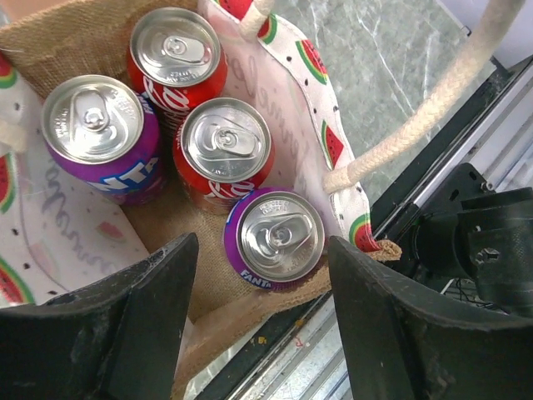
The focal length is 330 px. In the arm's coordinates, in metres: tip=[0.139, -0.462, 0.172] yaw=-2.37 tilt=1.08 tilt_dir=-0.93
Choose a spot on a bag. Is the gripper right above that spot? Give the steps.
Bag: pixel (72, 39)
Spot straight below the gripper: (251, 248)
Offset right in the image: about -0.100 m
Offset up in the image: about 0.106 m
Image right, in the arm's axes = (cos(yaw), sin(yaw)) = (cos(-2.37), sin(-2.37)) = (-0.717, -0.697)
Image up, in the arm's axes = (-sin(yaw), cos(yaw)) = (0.697, -0.717)
Move = offset right * image right + offset up * image up = -0.100 * (-0.717, -0.697) + 0.106 * (0.697, -0.717) = (0.146, -0.006) m
New position = tip + move = (0.139, -0.462) + (0.146, -0.006) = (0.285, -0.468) m
Length of the move = sqrt(0.146^2 + (-0.006)^2) = 0.146 m
Lined up (within 0.02 m)? 0.146 >= 0.02, so no
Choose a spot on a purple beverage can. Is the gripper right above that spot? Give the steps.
Purple beverage can: pixel (101, 128)
Spot straight below the gripper: (251, 248)
Offset right in the image: about -0.086 m
Offset up in the image: about 0.065 m
Image right, in the arm's axes = (cos(yaw), sin(yaw)) = (cos(-2.37), sin(-2.37)) = (-0.717, -0.697)
Image up, in the arm's axes = (-sin(yaw), cos(yaw)) = (0.697, -0.717)
Move = offset right * image right + offset up * image up = -0.086 * (-0.717, -0.697) + 0.065 * (0.697, -0.717) = (0.107, 0.013) m
New position = tip + move = (0.139, -0.462) + (0.107, 0.013) = (0.246, -0.449) m
Length of the move = sqrt(0.107^2 + 0.013^2) = 0.108 m
Lined up (within 0.02 m)? 0.108 >= 0.02, so no
